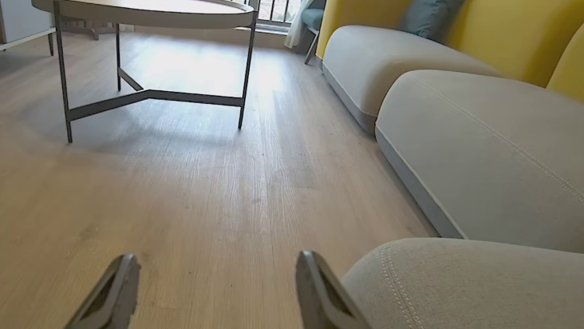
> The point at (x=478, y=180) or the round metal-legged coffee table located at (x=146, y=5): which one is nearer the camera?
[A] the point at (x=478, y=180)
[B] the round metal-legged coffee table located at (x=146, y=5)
A
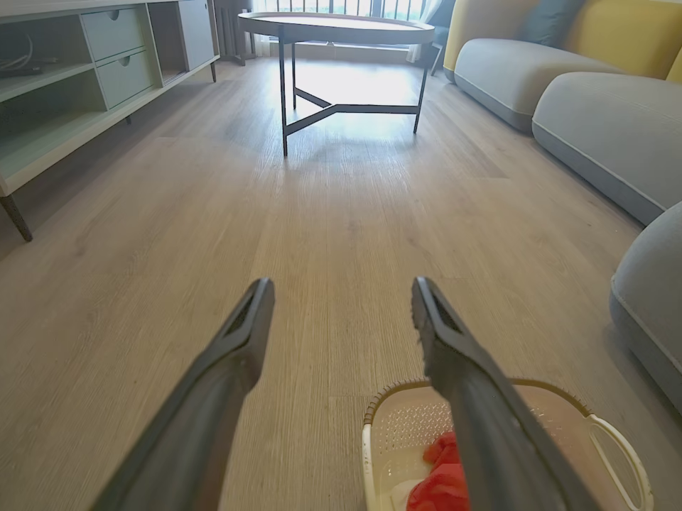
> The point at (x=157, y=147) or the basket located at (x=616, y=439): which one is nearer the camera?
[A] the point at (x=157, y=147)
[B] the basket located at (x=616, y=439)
B
